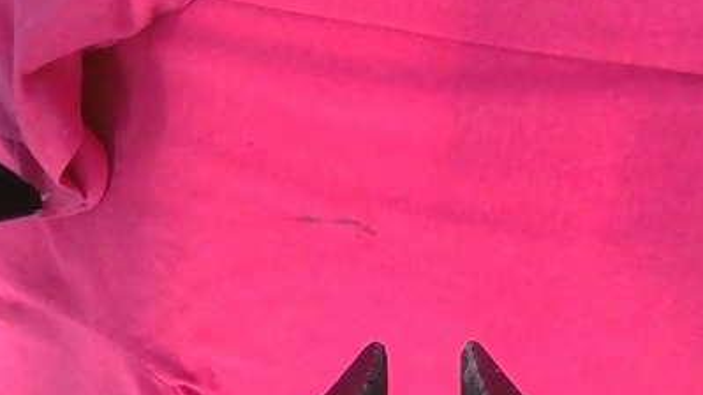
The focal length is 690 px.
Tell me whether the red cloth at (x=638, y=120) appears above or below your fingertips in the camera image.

Above

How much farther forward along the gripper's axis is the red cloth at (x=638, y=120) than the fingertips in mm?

84 mm

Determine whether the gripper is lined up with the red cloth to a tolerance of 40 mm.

No

